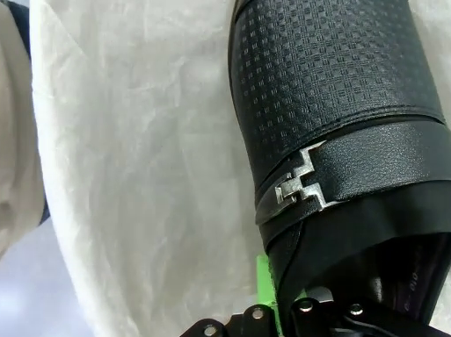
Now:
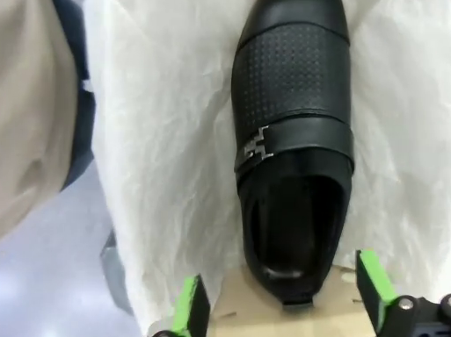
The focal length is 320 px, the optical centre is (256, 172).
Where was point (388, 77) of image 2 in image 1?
hidden
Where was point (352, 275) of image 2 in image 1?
hidden
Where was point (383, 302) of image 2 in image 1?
on the gripper
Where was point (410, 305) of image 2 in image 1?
on the gripper
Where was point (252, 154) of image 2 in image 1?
moved
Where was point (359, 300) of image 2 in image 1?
out of view
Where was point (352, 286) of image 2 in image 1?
hidden
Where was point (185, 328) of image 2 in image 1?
on the gripper
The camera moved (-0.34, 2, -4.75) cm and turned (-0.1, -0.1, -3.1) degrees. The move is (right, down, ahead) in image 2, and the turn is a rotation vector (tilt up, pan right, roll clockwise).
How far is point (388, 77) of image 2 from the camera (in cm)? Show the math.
Same point in image 1: hidden, so can't triangulate
Depth by eye: about 22.4 cm
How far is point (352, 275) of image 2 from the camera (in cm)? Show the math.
Same point in image 1: hidden, so can't triangulate
Depth by eye: about 27.4 cm
